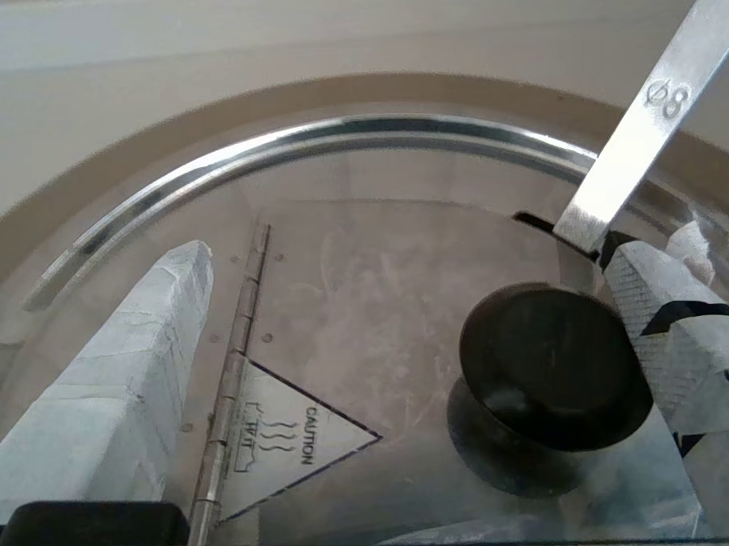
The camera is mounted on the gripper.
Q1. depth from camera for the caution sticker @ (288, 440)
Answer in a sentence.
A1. I'd say 128 mm.

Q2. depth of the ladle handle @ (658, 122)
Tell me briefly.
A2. Somewhere near 143 mm.

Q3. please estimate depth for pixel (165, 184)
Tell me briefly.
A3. Approximately 181 mm.

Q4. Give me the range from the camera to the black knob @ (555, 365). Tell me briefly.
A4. Roughly 113 mm from the viewpoint.

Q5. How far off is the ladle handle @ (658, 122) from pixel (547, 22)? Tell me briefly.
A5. Roughly 148 mm in a straight line.

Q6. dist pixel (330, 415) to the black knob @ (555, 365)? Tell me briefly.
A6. Around 56 mm.

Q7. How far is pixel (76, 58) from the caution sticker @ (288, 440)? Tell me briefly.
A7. 227 mm

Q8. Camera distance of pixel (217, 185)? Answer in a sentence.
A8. I'd say 187 mm.

